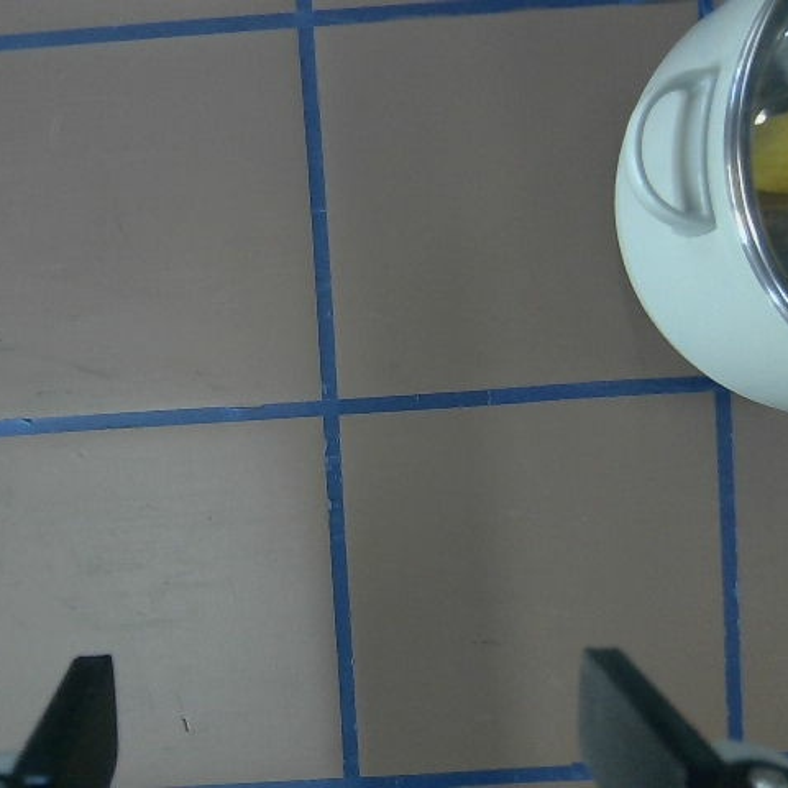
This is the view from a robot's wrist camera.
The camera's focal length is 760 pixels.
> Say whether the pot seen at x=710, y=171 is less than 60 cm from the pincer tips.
Yep
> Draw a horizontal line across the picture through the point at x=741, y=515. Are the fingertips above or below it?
The fingertips appear below the point at x=741, y=515 in the picture.
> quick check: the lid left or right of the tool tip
From what I can see, right.
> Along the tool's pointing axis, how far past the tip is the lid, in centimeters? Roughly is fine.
24 cm forward.
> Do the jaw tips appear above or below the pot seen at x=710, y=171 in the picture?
In the picture, the jaw tips are below the pot seen at x=710, y=171.
